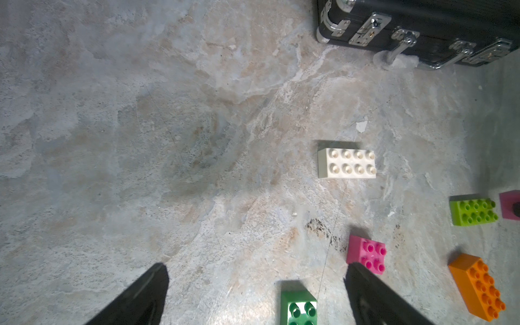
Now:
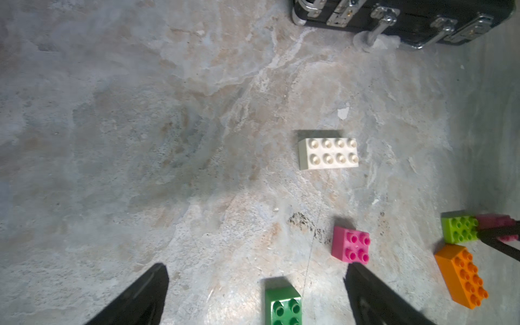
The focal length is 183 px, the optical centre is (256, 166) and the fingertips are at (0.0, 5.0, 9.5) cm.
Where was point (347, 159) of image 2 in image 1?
[365, 170]
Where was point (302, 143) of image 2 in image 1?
[322, 152]
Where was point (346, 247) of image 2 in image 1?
[362, 255]
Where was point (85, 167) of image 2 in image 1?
[125, 162]
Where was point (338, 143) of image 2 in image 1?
[357, 154]
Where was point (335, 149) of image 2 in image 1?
[354, 160]
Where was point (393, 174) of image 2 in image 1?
[410, 188]
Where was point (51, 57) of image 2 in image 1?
[103, 64]
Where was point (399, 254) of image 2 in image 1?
[414, 268]
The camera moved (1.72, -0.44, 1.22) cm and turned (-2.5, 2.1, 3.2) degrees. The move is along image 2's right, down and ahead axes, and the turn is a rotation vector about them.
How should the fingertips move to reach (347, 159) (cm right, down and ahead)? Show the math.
Match in image 1: (365, 170)
Lens distortion: small
Without the rotation = (365, 170) rotated by (2.5, -2.1, -3.2) degrees = (356, 156)
Shift in x = 356 - 347 = 9 px, too small to triangulate
Depth by eye ≈ 20.6 cm
Right of the camera = (x - centre x) * depth / focal length = (347 - 256) * 20.6 / 183 = 10.2 cm
Down from the camera = (y - centre y) * depth / focal length = (159 - 166) * 20.6 / 183 = -0.8 cm
From the fingertips = (right, down, depth) - fingertips = (10.2, -0.8, 20.6) - (0.0, 5.0, 9.5) = (10.2, -5.8, 11.1) cm
Would closing now pinch that exact spot? no
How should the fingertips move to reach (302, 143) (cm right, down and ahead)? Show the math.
Match in image 1: (322, 152)
Lens distortion: small
Without the rotation = (322, 152) rotated by (2.5, -2.1, -3.2) degrees = (314, 141)
Shift in x = 314 - 302 = 12 px
Pixels from centre = 314 - 256 = 58 px
Depth = (focal length * move right - pixels from centre * move ahead) / shift = (183 * 1.72 - 58 * 1.22) / 12 = (314.76 - 70.76) / 12 = 244 / 12 = 20.3 cm
Right of the camera ≈ 5.1 cm
Down from the camera ≈ -2.3 cm
From the fingertips = (right, down, depth) - fingertips = (5.1, -2.3, 20.3) - (0.0, 5.0, 9.5) = (5.1, -7.3, 10.8) cm
Would closing now pinch that exact spot? no
